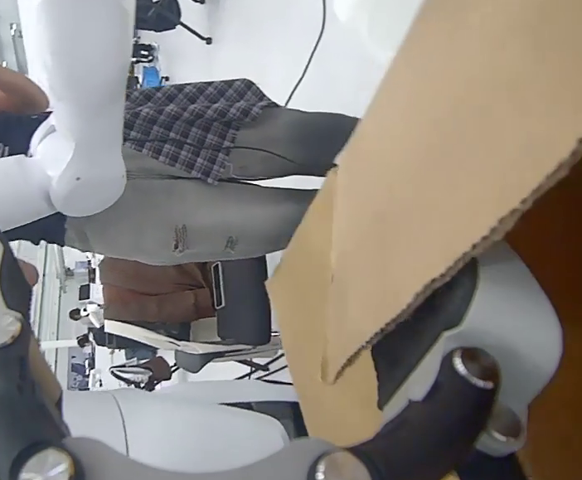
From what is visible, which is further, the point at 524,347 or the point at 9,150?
the point at 9,150

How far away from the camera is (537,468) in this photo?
0.137 m

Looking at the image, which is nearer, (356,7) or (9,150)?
(356,7)

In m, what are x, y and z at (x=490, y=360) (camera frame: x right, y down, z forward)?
(0.035, 0.021, 0.079)

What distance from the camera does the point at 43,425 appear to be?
63mm

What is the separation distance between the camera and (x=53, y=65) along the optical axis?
297 millimetres

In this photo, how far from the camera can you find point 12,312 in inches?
3.05

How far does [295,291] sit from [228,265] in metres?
0.995

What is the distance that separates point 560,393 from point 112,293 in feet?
4.689

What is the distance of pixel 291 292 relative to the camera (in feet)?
0.846

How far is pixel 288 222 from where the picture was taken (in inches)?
34.13

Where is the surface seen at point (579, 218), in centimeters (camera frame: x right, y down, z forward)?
(15.3, -1.2, 23.7)

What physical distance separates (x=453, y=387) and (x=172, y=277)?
140.6cm

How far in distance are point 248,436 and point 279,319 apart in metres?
0.220

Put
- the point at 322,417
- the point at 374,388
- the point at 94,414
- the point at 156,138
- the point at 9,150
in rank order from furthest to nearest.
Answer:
the point at 156,138 → the point at 9,150 → the point at 94,414 → the point at 322,417 → the point at 374,388

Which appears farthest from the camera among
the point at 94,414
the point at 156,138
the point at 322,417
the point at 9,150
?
the point at 156,138

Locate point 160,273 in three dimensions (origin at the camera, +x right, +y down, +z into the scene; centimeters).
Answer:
(-48.1, 12.6, 138.4)

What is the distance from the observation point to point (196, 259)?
33.14 inches

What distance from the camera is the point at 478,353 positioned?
3.14 inches

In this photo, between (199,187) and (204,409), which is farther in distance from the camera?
(199,187)

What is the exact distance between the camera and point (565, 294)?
193mm

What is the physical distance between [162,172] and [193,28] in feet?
9.705
